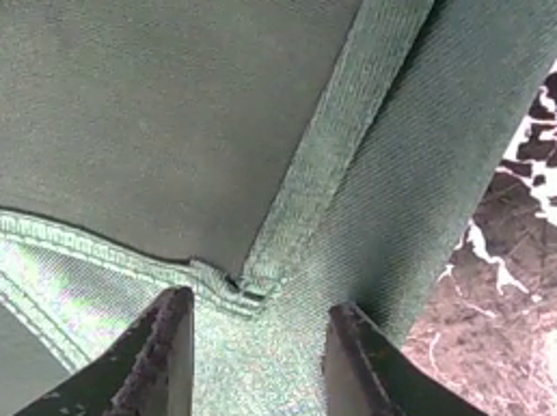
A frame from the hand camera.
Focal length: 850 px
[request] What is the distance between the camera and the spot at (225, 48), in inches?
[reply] 5.1 in
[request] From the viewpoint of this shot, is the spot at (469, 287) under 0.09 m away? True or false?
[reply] false
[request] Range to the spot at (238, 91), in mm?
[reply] 133 mm
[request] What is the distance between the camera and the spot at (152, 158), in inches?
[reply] 5.7 in
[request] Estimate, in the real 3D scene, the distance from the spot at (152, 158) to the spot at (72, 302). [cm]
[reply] 4.5 cm
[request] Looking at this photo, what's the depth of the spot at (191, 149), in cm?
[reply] 14.2 cm
